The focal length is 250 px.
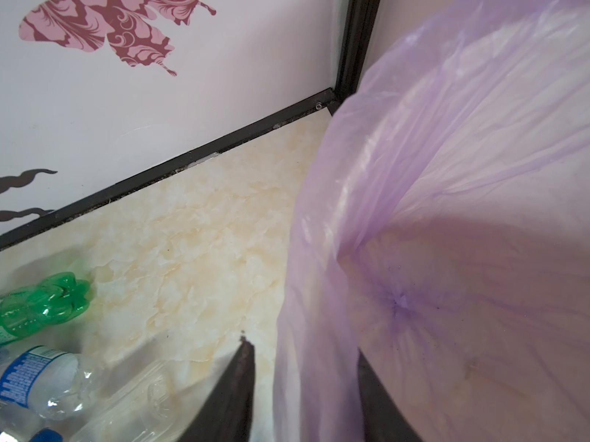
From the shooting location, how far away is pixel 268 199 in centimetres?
39.4

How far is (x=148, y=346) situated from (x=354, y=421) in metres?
0.368

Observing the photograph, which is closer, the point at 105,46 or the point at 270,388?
the point at 105,46

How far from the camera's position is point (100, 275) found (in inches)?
14.87

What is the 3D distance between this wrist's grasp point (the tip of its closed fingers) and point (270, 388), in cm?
28.9

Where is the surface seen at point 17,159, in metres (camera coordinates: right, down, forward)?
(-0.377, -0.079, 0.335)

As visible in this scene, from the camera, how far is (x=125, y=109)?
0.340m

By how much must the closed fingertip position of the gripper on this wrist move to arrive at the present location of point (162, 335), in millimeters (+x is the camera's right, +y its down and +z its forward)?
(-185, 103, 259)

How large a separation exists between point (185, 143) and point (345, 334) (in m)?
0.436

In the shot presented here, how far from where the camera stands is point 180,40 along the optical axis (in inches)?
11.71

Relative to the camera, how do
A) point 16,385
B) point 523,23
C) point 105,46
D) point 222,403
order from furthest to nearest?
point 16,385 > point 105,46 > point 523,23 > point 222,403

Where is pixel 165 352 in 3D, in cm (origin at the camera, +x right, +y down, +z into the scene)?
(-17.9, 16.8, 35.0)

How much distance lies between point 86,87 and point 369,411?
410mm

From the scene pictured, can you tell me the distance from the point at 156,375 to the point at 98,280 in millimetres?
158

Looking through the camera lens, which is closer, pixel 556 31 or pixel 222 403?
pixel 222 403

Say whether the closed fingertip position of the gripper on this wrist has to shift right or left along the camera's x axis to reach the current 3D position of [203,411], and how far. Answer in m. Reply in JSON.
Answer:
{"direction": "left", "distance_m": 0.022}

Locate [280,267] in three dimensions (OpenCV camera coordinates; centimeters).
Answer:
(-2.2, 6.3, 37.0)

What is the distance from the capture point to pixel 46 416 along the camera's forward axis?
296 millimetres

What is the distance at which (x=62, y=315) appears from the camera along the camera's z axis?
0.325 m

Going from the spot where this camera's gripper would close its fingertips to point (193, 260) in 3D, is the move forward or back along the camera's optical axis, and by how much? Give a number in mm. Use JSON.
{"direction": "forward", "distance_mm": 281}

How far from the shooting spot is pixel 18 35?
23.2cm

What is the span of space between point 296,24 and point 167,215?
0.328m

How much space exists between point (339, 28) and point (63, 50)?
13.71 inches

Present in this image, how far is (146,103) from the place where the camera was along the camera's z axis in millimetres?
346

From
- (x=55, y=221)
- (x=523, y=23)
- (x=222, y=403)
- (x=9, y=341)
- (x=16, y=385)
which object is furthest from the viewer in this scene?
(x=55, y=221)

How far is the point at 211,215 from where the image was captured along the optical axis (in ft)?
1.287

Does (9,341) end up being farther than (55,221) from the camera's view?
No
